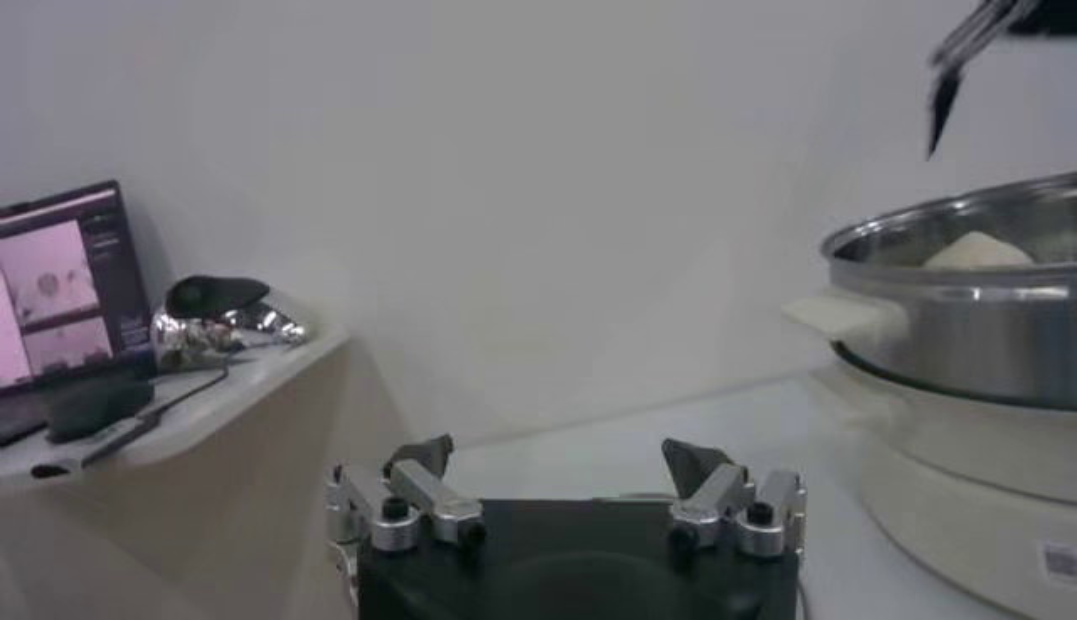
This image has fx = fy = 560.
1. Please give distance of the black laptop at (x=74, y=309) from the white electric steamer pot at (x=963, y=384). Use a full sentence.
The distance of the black laptop at (x=74, y=309) from the white electric steamer pot at (x=963, y=384) is about 97.4 cm.
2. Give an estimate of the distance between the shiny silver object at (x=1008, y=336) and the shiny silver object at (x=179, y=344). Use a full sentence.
The Euclidean distance from the shiny silver object at (x=1008, y=336) to the shiny silver object at (x=179, y=344) measures 80.7 cm.
